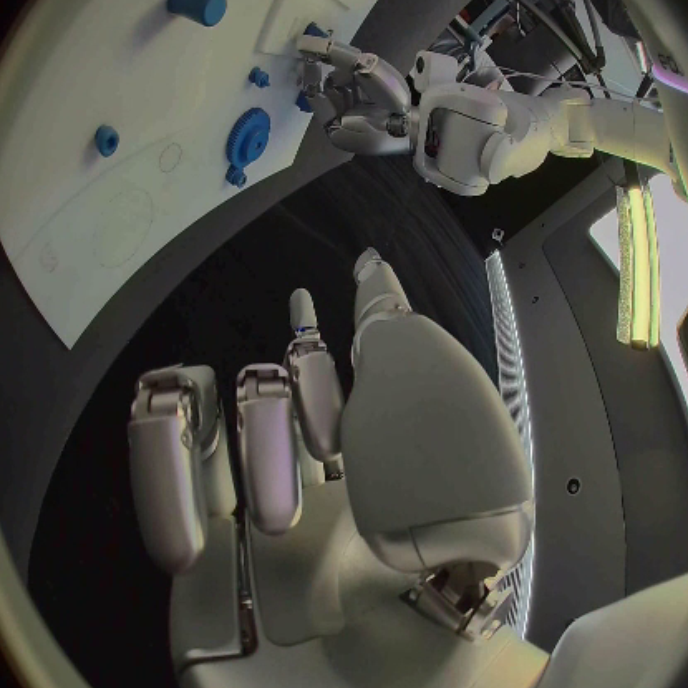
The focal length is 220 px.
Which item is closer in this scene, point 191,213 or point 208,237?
point 191,213

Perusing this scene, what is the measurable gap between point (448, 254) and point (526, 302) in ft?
2.776

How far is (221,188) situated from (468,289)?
185.6 cm

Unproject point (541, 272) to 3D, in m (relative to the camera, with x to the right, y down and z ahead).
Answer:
(1.869, -0.558, 1.576)

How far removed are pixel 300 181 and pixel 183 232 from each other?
0.315 m

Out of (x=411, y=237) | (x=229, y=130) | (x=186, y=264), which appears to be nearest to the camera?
(x=229, y=130)

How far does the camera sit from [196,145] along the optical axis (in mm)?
149

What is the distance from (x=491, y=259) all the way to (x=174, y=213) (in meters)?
3.192

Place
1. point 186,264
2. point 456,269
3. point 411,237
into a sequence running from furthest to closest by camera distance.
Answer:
point 456,269 > point 411,237 > point 186,264

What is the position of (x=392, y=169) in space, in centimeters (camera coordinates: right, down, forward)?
(38.5, -116.3, 161.9)

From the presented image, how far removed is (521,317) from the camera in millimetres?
1572

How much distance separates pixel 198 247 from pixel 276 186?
179 mm

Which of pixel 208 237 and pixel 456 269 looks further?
pixel 456 269

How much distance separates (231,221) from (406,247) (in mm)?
1078

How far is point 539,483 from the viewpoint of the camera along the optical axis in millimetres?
831

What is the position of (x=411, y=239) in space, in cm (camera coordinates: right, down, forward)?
(42.1, -52.7, 130.0)

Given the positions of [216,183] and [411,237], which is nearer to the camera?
[216,183]

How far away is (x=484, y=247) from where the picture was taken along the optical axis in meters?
2.507

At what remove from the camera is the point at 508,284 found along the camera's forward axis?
6.384 ft

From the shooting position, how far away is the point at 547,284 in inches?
57.02

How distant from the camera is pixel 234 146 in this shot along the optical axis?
0.604ft

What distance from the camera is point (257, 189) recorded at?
0.323 meters

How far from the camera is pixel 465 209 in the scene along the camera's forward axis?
7.807 ft
